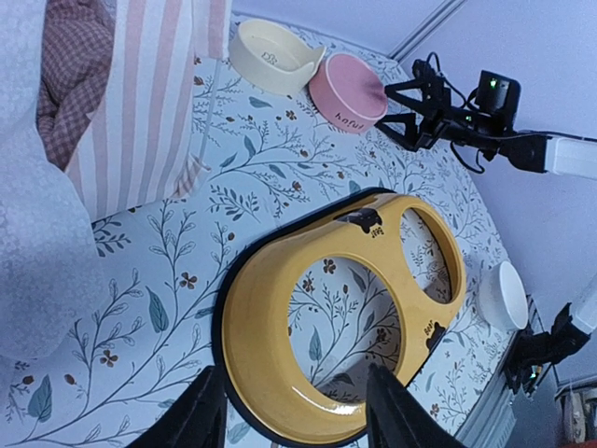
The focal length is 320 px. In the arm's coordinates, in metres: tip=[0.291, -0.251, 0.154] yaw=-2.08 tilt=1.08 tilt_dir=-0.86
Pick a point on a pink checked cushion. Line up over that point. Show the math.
Pink checked cushion: at (70, 65)
Going straight down, the gripper lands at: (184, 379)
Error right in the image ≈ -0.153 m
Error up in the image ≈ 0.193 m
Image right, in the arm's axes = (cos(yaw), sin(yaw)) = (cos(-2.08), sin(-2.08)) = (-0.487, -0.873)
Image up, in the arm's axes = (-sin(yaw), cos(yaw)) = (0.873, -0.487)
Move = error right × image right + error up × image up = -0.153 × (-0.487, -0.873) + 0.193 × (0.873, -0.487) = (0.243, 0.040) m
New position = tip + move = (0.291, -0.251) + (0.243, 0.040) = (0.534, -0.211) m
Length of the move = √(0.243² + 0.040²) = 0.246 m
Lined up before the move (within 0.02 m)? 0.246 ≥ 0.02, so no
